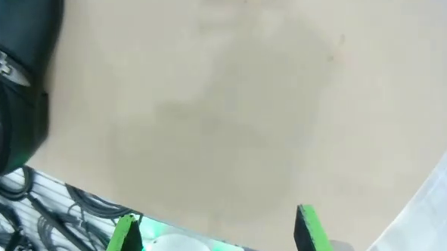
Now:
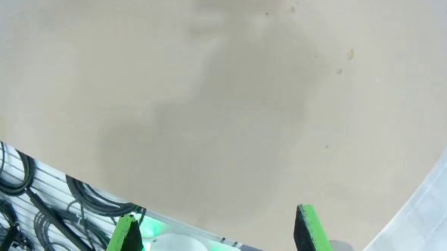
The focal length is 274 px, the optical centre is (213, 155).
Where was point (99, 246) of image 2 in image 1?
[101, 247]
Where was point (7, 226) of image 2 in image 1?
[12, 231]
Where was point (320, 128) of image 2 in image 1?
[313, 121]
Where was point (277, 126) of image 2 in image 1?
[266, 120]
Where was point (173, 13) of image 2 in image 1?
[147, 8]
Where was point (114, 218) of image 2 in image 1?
[114, 220]
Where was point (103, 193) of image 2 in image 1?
[102, 197]
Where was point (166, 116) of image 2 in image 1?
[149, 115]
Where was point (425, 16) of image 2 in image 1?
out of view
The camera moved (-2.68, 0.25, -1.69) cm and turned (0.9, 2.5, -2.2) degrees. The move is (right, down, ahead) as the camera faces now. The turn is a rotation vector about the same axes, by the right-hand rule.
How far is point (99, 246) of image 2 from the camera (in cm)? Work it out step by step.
Same point in image 1: (101, 247)
Lens distortion: too large to triangulate
Depth ≈ 58.7 cm
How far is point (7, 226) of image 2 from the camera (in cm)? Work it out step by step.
Same point in image 1: (12, 231)
Lens distortion: too large to triangulate
Depth ≈ 59.1 cm
